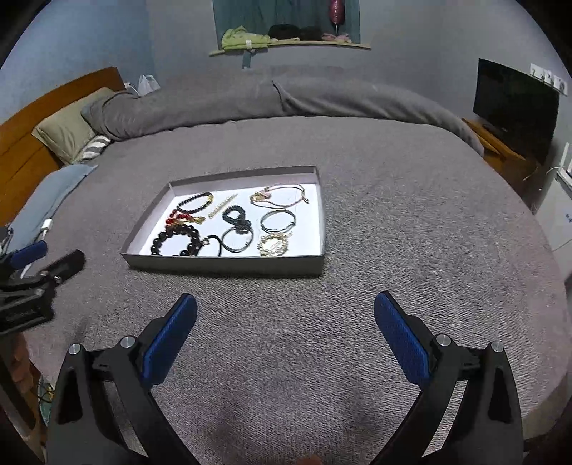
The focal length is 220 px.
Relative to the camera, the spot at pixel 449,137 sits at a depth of 53.5cm.
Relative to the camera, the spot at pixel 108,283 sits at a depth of 26.0cm.
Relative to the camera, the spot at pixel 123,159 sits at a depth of 63.6cm.
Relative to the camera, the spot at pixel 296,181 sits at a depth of 37.1cm.
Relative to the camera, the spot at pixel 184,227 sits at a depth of 32.2cm.
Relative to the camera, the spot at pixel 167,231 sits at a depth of 32.1cm.
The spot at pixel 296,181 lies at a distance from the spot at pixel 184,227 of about 20.0cm.
